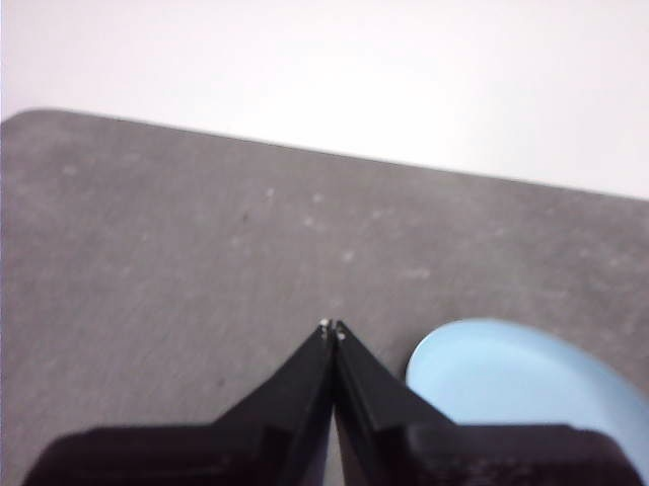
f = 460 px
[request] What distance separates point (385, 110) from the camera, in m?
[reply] 0.770
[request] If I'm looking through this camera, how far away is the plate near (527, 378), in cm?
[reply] 39.5
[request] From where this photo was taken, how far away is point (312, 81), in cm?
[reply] 73.2
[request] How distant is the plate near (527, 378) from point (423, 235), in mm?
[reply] 243
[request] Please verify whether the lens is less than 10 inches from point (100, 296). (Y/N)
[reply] N
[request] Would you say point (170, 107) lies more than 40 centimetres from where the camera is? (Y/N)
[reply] Y
